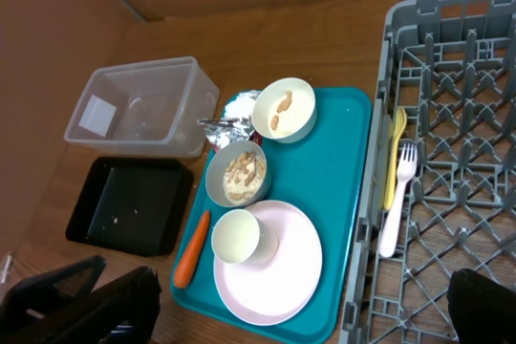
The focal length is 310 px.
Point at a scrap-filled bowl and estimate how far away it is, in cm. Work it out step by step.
Location: (239, 173)
Edge pixels: (206, 186), (266, 164)
Span in the image = sqrt((266 - 206)**2 + (186 - 164)**2) = 64 px
Real span ~ 11.4 cm
Distance = focal length * real span / span in the image = 310 * 11.4 / 64 = 55.2 cm
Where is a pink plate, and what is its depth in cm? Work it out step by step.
Location: (266, 291)
Edge pixels: (237, 317), (303, 213)
Span in the image = sqrt((303 - 237)**2 + (317 - 213)**2) = 123 px
Real span ~ 18.5 cm
Distance = focal length * real span / span in the image = 310 * 18.5 / 123 = 46.6 cm
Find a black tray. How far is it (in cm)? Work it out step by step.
Location: (126, 219)
Edge pixels: (120, 249), (139, 159)
Span in the image = sqrt((139 - 120)**2 + (249 - 159)**2) = 92 px
Real span ~ 19.3 cm
Distance = focal length * real span / span in the image = 310 * 19.3 / 92 = 65.0 cm
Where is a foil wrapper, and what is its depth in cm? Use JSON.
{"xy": [227, 132], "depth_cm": 56.7}
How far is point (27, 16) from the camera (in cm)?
72.9
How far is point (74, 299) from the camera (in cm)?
32.9
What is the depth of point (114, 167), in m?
0.72
